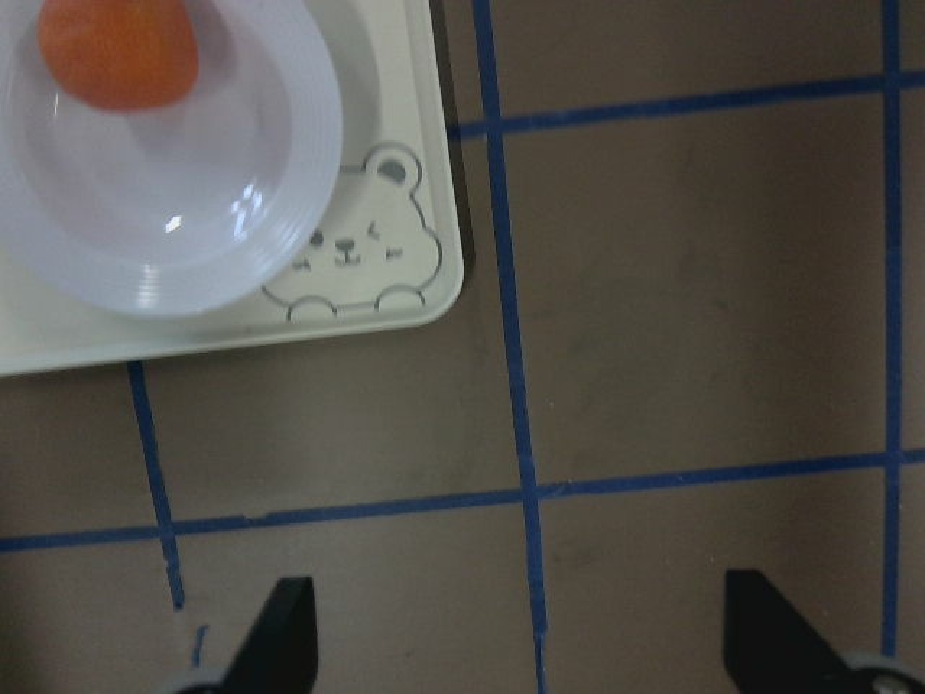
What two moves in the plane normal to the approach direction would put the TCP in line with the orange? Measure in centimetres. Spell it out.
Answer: eighteen centimetres left and eighteen centimetres up
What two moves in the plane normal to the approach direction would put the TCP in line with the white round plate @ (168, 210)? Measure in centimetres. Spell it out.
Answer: twenty centimetres left and eleven centimetres up
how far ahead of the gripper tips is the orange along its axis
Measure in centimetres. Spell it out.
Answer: nineteen centimetres
